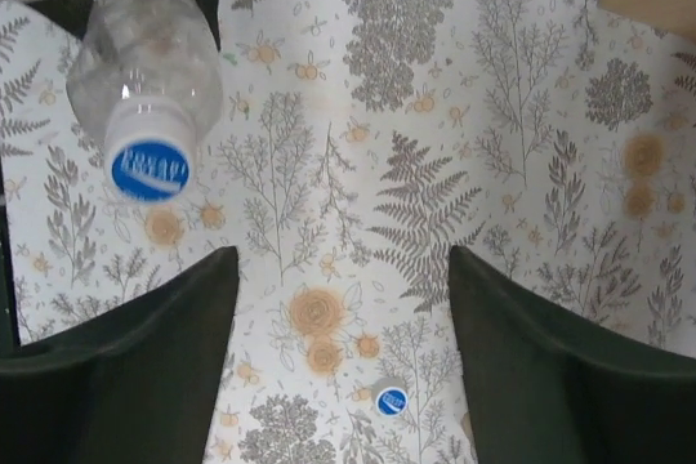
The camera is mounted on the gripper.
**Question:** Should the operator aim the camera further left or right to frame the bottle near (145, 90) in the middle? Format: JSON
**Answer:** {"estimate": "left"}

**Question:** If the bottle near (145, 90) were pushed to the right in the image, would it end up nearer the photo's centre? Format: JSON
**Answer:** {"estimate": "yes"}

